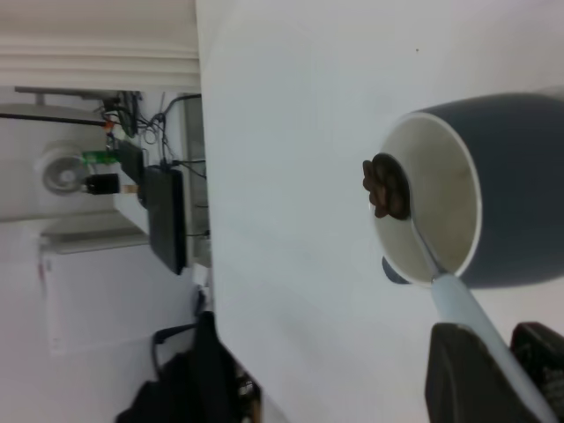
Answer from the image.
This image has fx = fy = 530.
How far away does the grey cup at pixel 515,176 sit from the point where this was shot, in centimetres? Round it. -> 21
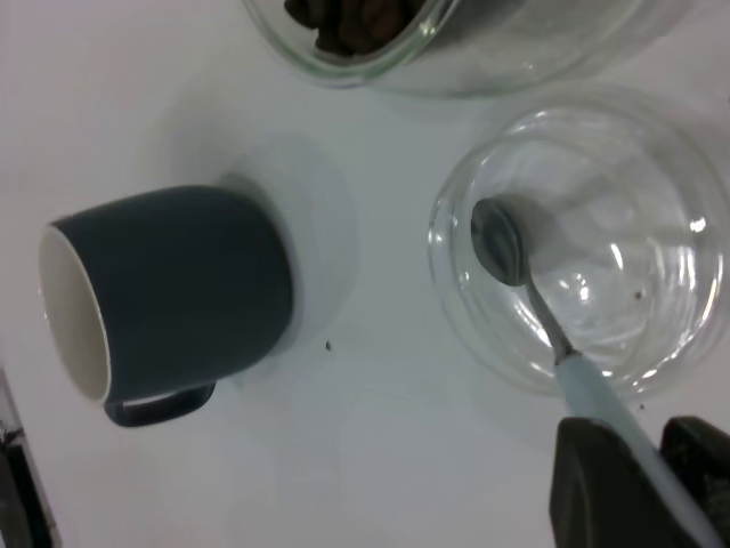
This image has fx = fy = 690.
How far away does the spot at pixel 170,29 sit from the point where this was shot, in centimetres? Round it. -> 34
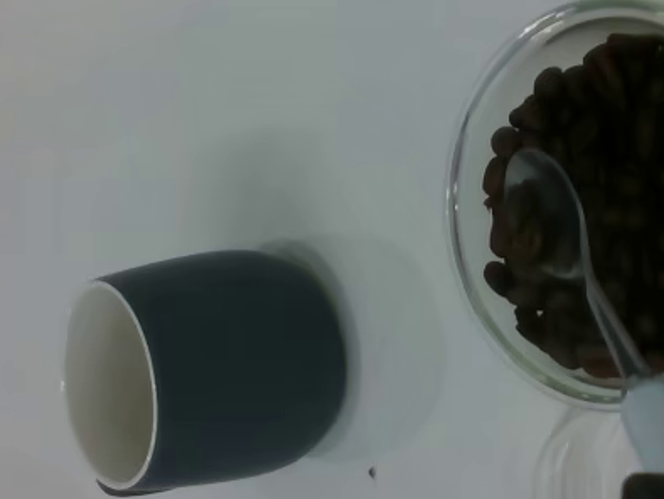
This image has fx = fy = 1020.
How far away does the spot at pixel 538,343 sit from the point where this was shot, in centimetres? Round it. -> 24
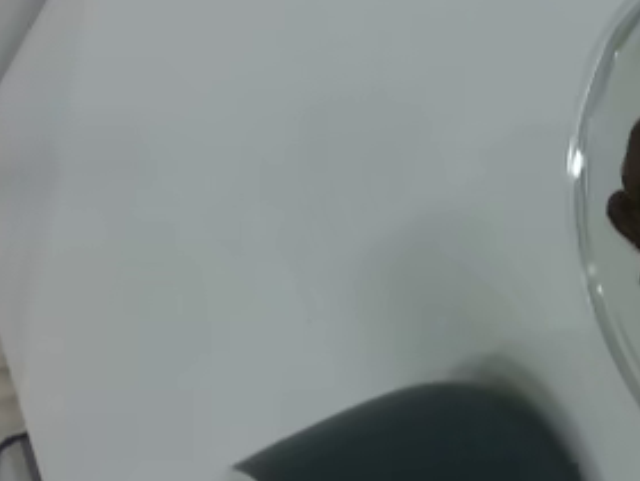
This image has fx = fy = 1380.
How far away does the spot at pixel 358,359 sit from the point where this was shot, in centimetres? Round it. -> 49
